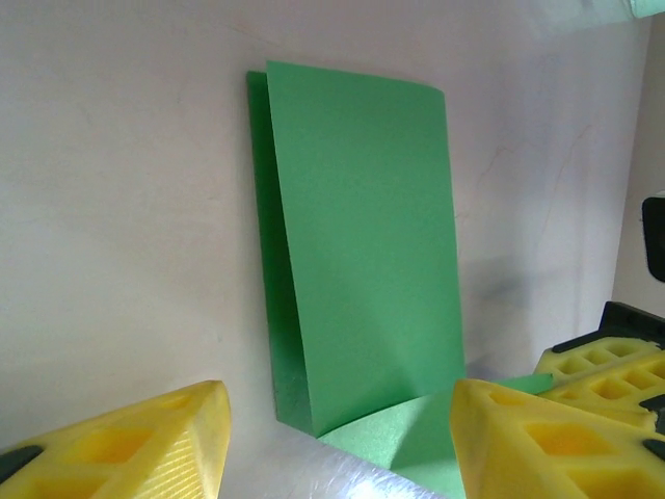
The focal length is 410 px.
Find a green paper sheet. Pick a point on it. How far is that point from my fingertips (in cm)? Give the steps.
Where the fingertips would meet: at (339, 401), depth ≈ 9.4 cm
Green paper sheet: at (366, 319), depth ≈ 13.3 cm
Ahead = object depth − fingertip depth = 13.3 − 9.4 = 3.9 cm
Right of the fingertips ≈ 0.9 cm
Down from the fingertips ≈ -1.2 cm
Distance = √(ahead² + right² + down²) = √(3.9² + 0.9² + (-1.2)²) = 4.2 cm
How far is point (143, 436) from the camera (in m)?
0.07
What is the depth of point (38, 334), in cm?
7.8
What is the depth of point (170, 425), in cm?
7.1
